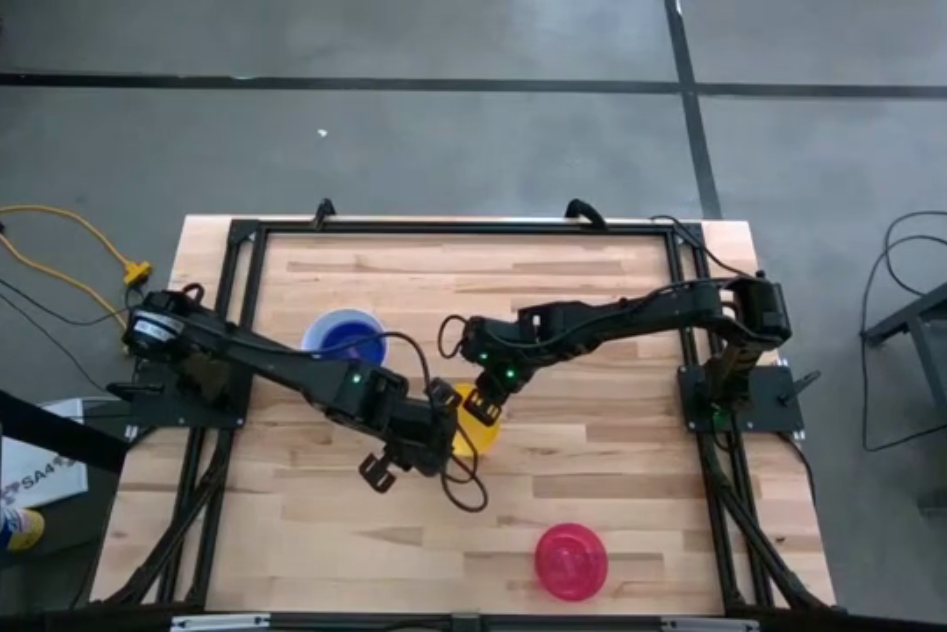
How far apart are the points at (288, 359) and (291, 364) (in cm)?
0.7
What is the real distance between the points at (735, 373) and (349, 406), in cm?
58.8
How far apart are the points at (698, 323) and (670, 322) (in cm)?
3.2
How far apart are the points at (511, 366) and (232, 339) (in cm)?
39.7
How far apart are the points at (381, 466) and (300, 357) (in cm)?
22.5
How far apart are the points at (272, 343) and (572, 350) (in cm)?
38.2
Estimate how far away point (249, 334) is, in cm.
64.8
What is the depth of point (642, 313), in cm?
70.8
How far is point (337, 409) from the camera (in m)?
0.647
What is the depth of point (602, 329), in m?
0.726
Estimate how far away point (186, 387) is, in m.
0.882
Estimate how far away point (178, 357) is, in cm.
66.0
